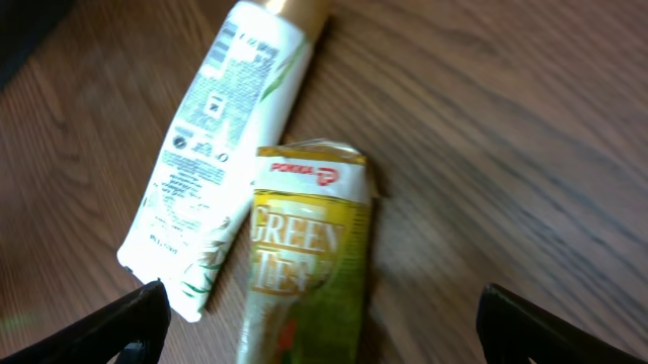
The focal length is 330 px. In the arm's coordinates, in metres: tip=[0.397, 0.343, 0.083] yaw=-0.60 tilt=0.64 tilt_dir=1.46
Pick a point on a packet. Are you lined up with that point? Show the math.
Packet: at (311, 205)
Spot straight below the gripper: (366, 270)
Error right in the image ≈ -0.019 m
Error up in the image ≈ 0.029 m
Image right, in the arm's axes = (cos(yaw), sin(yaw)) = (cos(-0.60), sin(-0.60)) = (0.825, -0.565)
Image up, in the arm's axes = (-sin(yaw), cos(yaw)) = (0.565, 0.825)
Move = error right * image right + error up * image up = -0.019 * (0.825, -0.565) + 0.029 * (0.565, 0.825) = (0.001, 0.035) m
Target = tip + move = (0.397, 0.343) + (0.001, 0.035) = (0.398, 0.378) m
Length of the move = sqrt(0.001^2 + 0.035^2) = 0.035 m
Lined up (within 0.02 m)? 0.035 >= 0.02, so no
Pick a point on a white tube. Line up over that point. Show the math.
White tube: at (230, 117)
Spot straight below the gripper: (366, 270)
Error right in the image ≈ -0.074 m
Error up in the image ≈ 0.080 m
Image right, in the arm's axes = (cos(yaw), sin(yaw)) = (cos(-0.60), sin(-0.60)) = (0.825, -0.565)
Image up, in the arm's axes = (-sin(yaw), cos(yaw)) = (0.565, 0.825)
Move = error right * image right + error up * image up = -0.074 * (0.825, -0.565) + 0.080 * (0.565, 0.825) = (-0.016, 0.108) m
Target = tip + move = (0.397, 0.343) + (-0.016, 0.108) = (0.381, 0.451) m
Length of the move = sqrt((-0.016)^2 + 0.108^2) = 0.109 m
Lined up before the move (within 0.02 m)? 0.109 >= 0.02, so no
